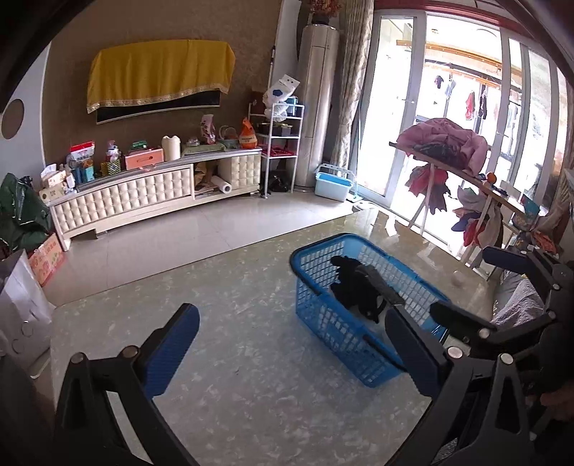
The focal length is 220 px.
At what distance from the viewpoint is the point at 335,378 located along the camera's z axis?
0.948 feet

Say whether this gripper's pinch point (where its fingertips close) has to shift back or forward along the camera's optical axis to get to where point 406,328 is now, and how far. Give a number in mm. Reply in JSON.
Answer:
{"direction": "back", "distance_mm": 50}

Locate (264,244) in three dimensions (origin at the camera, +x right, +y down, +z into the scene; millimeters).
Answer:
(-65, 9, 563)

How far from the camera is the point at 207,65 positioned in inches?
45.32

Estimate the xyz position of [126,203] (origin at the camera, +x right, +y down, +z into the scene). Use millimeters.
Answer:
(-1044, -240, 1111)

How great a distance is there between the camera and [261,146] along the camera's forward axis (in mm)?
1617

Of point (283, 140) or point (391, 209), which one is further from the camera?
point (391, 209)

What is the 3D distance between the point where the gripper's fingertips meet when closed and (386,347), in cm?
15.8

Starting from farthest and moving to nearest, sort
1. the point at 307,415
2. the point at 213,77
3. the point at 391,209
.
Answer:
the point at 391,209
the point at 213,77
the point at 307,415

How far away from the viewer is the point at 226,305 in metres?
0.387

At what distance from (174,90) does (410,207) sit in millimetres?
2165

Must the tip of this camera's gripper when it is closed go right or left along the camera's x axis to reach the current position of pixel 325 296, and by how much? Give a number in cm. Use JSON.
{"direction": "right", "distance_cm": 4.5}

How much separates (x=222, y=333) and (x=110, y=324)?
22.6cm

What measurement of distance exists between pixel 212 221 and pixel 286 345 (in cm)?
121.6

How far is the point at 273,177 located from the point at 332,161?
62.4cm

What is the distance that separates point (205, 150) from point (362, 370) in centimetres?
151.1

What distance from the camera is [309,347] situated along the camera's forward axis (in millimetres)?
336

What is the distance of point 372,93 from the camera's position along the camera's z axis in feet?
5.409

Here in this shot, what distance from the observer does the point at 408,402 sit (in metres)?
0.245

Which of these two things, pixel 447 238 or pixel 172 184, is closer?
pixel 172 184

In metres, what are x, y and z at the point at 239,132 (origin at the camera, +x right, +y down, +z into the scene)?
(-0.422, -0.898, 1.643)

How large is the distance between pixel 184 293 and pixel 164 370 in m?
0.369

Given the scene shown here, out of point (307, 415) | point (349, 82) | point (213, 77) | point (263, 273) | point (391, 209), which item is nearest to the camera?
point (307, 415)

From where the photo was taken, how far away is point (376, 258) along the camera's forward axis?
0.376 metres

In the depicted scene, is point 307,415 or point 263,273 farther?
point 263,273

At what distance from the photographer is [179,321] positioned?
3.27 inches

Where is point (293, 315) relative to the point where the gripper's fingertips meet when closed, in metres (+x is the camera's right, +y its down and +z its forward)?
(0.007, 0.102, 0.259)
